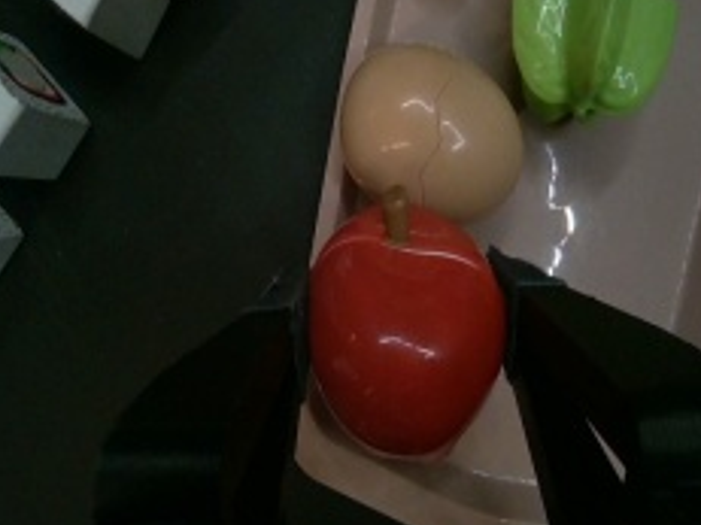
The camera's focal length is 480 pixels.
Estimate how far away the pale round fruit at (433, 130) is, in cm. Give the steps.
Physical size: about 5.5 cm
Edges: (340, 105), (519, 154)
Size in pixels = sqrt((519 - 340)^2 + (154 - 105)^2) = 186 px
Depth = focal length * physical size / size in pixels = 480 * 5.5 / 186 = 14.2 cm
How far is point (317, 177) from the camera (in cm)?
17.9
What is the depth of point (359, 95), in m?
0.140
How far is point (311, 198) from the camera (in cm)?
17.9
